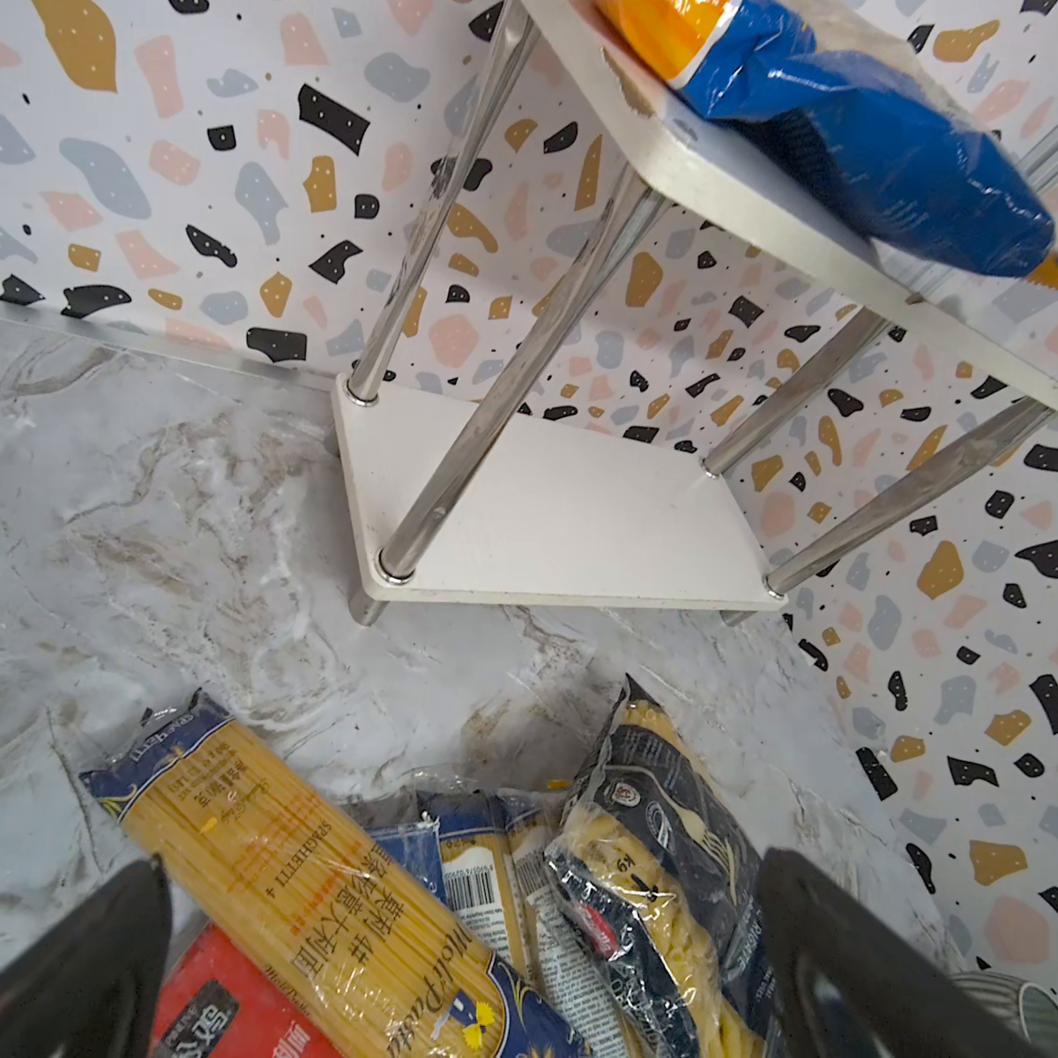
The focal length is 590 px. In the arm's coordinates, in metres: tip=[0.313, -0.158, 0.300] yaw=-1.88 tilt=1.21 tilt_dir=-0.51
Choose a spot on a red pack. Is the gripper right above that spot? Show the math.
Red pack: at (222, 1016)
Going straight down, the gripper lands at: (194, 1031)
Gap right in the image ≈ 0.011 m
Gap up in the image ≈ 0.006 m
Image right, in the arm's axes = (cos(yaw), sin(yaw)) = (cos(-1.88), sin(-1.88)) = (-0.304, -0.953)
Image up, in the arm's axes = (-sin(yaw), cos(yaw)) = (0.953, -0.304)
Move = gap right * image right + gap up * image up = 0.011 * (-0.304, -0.953) + 0.006 * (0.953, -0.304) = (0.002, -0.012) m
Goal = tip + move = (0.313, -0.158) + (0.002, -0.012) = (0.315, -0.170) m
Distance to move = sqrt(0.002^2 + (-0.012)^2) = 0.012 m
Lined up (within 0.02 m)? 0.012 < 0.02, so yes
